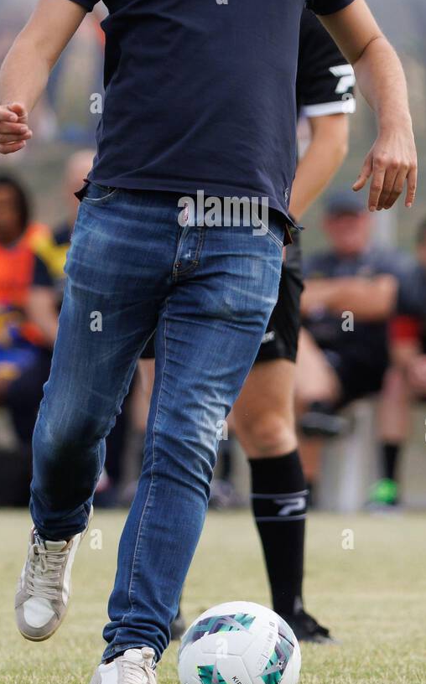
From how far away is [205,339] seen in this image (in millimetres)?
4286

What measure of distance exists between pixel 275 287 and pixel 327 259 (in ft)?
24.4

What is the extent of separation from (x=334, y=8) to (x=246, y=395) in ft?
4.80

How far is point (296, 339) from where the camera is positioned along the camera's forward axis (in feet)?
18.5

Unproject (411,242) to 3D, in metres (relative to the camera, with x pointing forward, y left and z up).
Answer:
(12.77, -1.31, 0.65)

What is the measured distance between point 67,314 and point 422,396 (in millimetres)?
7583

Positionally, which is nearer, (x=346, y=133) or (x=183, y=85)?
(x=183, y=85)

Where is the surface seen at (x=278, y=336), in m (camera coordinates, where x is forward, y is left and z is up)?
(5.57, -0.19, 0.02)

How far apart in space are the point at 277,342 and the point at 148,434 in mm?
1259

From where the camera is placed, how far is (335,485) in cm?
1199

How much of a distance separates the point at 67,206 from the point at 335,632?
269 inches

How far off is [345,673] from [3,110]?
1.79 m

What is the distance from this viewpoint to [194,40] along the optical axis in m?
4.21

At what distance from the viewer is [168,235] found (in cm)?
426

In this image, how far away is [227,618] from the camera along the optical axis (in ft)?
14.7

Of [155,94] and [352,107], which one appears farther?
[352,107]

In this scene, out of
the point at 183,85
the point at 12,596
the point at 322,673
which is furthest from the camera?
the point at 12,596

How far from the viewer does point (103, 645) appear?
18.3ft

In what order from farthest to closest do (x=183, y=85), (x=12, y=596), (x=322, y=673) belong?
(x=12, y=596)
(x=322, y=673)
(x=183, y=85)

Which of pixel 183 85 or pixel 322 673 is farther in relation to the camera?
pixel 322 673

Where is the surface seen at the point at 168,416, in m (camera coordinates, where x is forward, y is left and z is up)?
(4.27, 0.10, -0.16)

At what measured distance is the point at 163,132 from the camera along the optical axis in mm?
4222

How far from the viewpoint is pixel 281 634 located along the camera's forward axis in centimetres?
446
